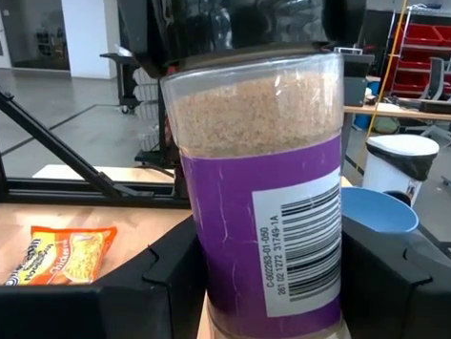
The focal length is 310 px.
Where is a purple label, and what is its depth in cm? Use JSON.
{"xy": [264, 197], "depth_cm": 6.9}
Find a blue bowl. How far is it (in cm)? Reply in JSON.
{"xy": [370, 206], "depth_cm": 54.4}
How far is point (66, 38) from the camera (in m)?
5.20
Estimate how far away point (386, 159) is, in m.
1.93
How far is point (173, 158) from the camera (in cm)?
58.3
